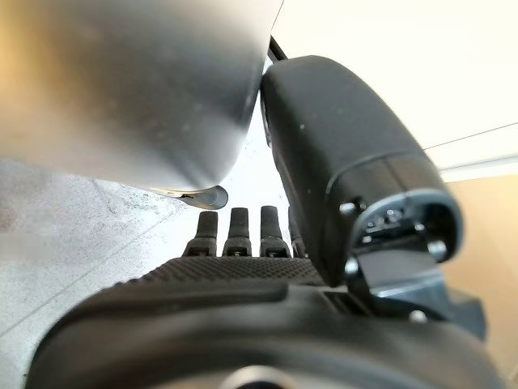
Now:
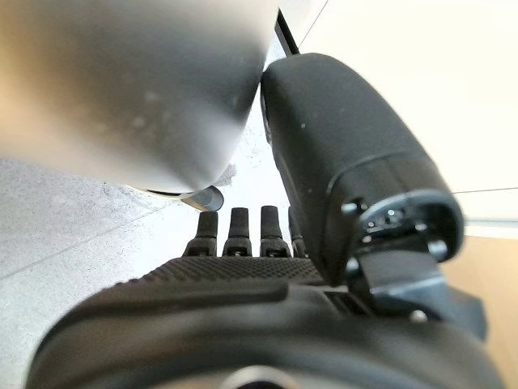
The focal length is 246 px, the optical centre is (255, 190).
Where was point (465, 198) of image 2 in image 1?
[458, 146]
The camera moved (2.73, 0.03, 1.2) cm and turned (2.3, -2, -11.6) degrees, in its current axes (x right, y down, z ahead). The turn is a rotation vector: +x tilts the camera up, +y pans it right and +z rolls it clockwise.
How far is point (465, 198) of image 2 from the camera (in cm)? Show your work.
In image 1: (458, 146)
Lens distortion: small
Without the rotation = (458, 146) rotated by (-2.3, 2, 11.6) degrees = (476, 198)
Parallax in x = 476 - 465 = 11 px
Pixels from centre = 476 - 255 = 221 px
Depth = (focal length * move right - pixels from centre * move ahead) / parallax = (246 * 2.73 - 221 * 1.2) / 11 = (671.58 - 265.2) / 11 = 406.38 / 11 = 36.9 cm
